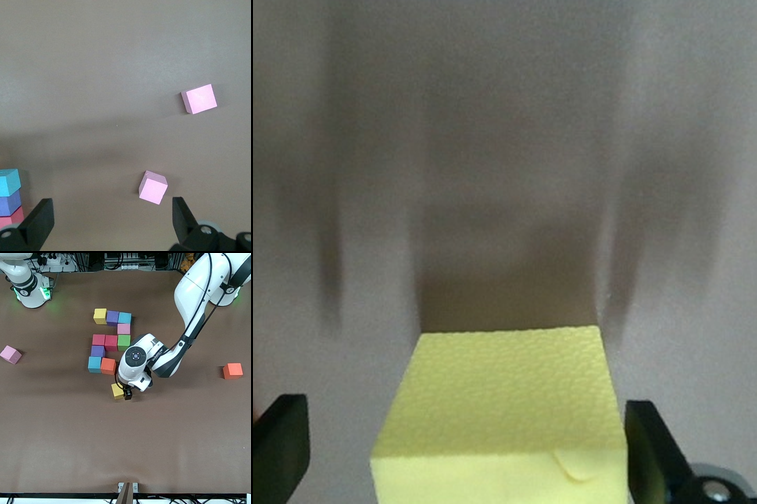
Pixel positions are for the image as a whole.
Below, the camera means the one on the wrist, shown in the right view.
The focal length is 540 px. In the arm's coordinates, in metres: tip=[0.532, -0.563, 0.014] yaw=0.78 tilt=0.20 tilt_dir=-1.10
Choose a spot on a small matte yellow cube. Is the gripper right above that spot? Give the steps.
Small matte yellow cube: pixel (504, 442)
Spot straight below the gripper: (467, 427)
Offset right in the picture ≈ 0.013 m
Offset up in the picture ≈ 0.021 m, after correcting for the viewing angle (in raw pixels, the point is below the landing spot)
Picture right, in the arm's axes = (cos(yaw), sin(yaw)) = (cos(0.78), sin(0.78)) = (0.711, 0.703)
Picture up, in the arm's axes = (-sin(yaw), cos(yaw)) = (-0.703, 0.711)
Move = offset right × picture right + offset up × picture up = 0.013 × (0.711, 0.703) + 0.021 × (-0.703, 0.711) = (-0.006, 0.024) m
Target = tip + move = (0.532, -0.563) + (-0.006, 0.024) = (0.526, -0.539) m
Distance to move = √((-0.006)² + 0.024²) = 0.025 m
Lined up (within 0.02 m)? 0.025 ≥ 0.02, so no
